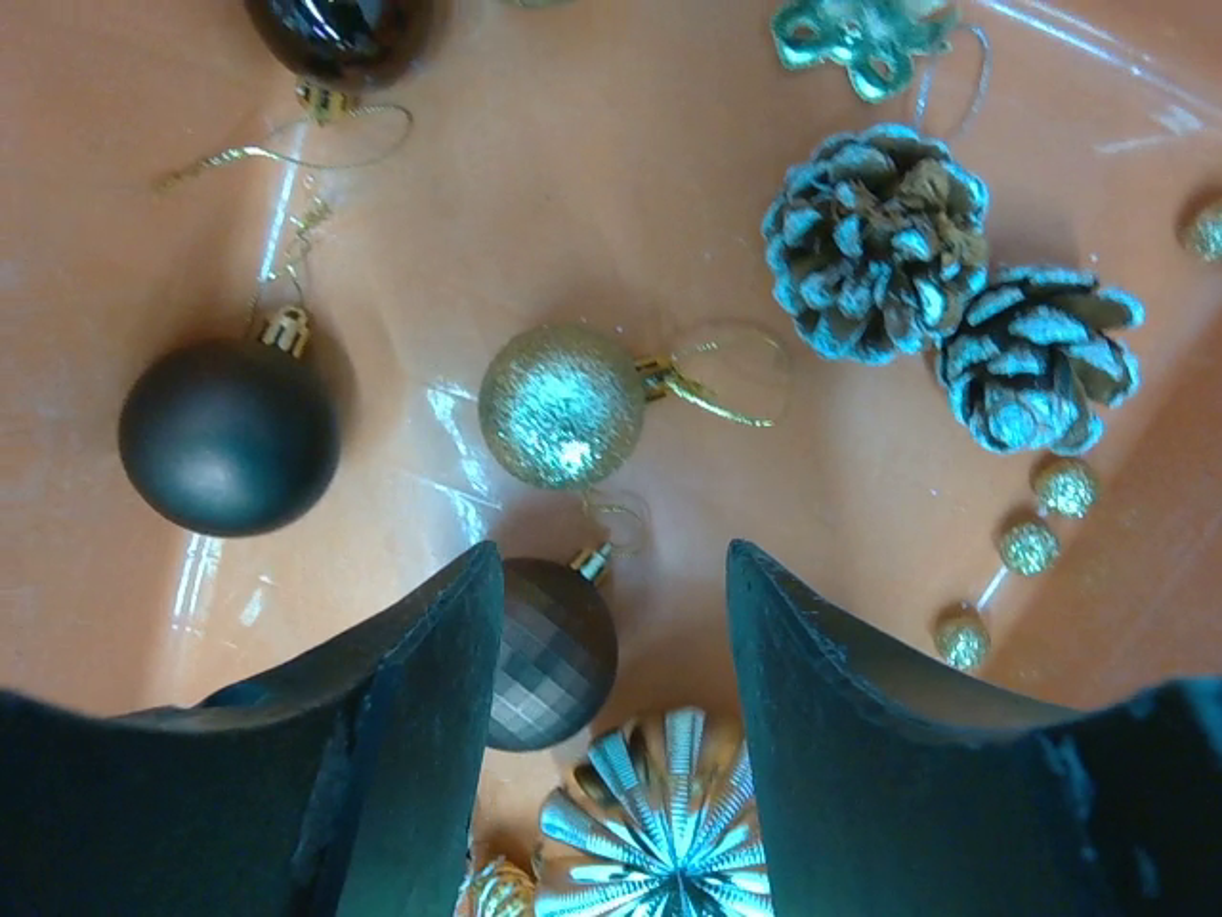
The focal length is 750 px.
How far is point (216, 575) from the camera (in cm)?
22.0
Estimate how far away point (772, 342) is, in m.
0.182
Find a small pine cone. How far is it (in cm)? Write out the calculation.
Location: (875, 224)
Edges: (875, 128), (875, 362)
Size in pixels = 362 - 128 = 234 px
True size ≈ 4.4 cm
Distance from the camera = focal length · true size / size in pixels = 750 · 4.4 / 234 = 14.1 cm
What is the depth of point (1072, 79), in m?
0.160
